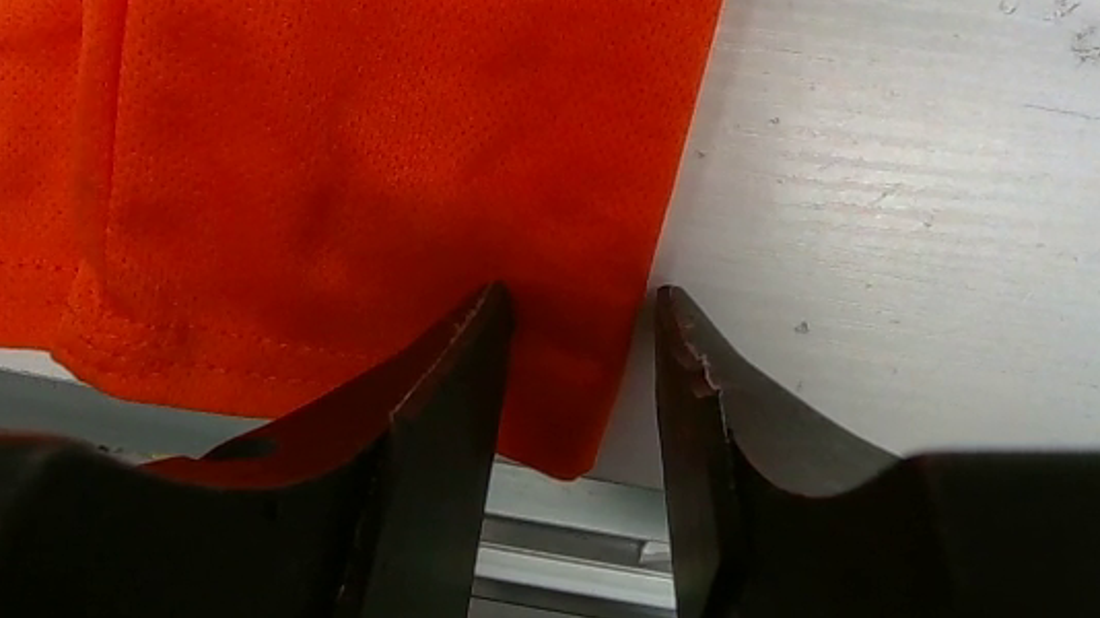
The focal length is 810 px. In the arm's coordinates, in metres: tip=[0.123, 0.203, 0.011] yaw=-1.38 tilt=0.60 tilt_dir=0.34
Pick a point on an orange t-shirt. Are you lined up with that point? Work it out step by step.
Orange t-shirt: pixel (336, 1)
Where the gripper would land if it went straight down: (580, 308)
Offset right in the image ≈ -0.037 m
Offset up in the image ≈ 0.055 m
Image right, in the arm's axes = (cos(yaw), sin(yaw)) = (cos(-1.38), sin(-1.38)) = (0.190, -0.982)
Image up, in the arm's axes = (-sin(yaw), cos(yaw)) = (0.982, 0.190)
Move = offset right × image right + offset up × image up = -0.037 × (0.190, -0.982) + 0.055 × (0.982, 0.190) = (0.047, 0.047) m
Target = tip + move = (0.123, 0.203) + (0.047, 0.047) = (0.170, 0.250) m
Length of the move = √(0.047² + 0.047²) = 0.066 m
Lined up (within 0.02 m)? 0.066 ≥ 0.02, so no
